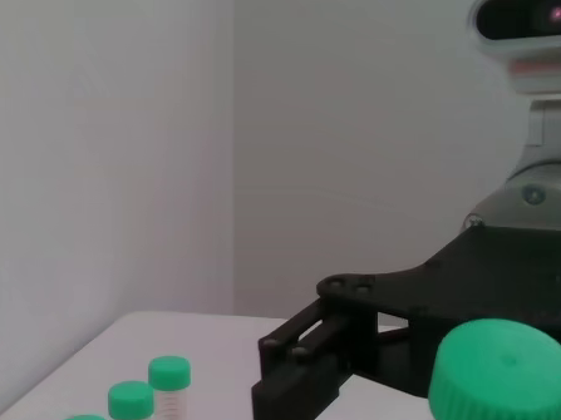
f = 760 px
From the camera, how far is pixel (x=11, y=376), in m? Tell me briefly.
The z-distance from the camera to pixel (x=11, y=376) is 0.586 metres.
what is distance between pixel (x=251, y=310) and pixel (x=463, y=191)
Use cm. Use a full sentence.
The vector from pixel (x=251, y=310) to pixel (x=463, y=191) has a length of 37.2 centimetres.
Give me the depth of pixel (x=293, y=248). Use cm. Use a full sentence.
From the viewpoint of this photo, pixel (x=293, y=248) is 117.7 centimetres away.
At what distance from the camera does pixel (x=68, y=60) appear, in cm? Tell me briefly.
The z-distance from the camera to pixel (x=68, y=60) is 65.9 centimetres.
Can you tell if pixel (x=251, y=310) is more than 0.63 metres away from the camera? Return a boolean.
True
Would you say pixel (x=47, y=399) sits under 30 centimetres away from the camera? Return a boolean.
False
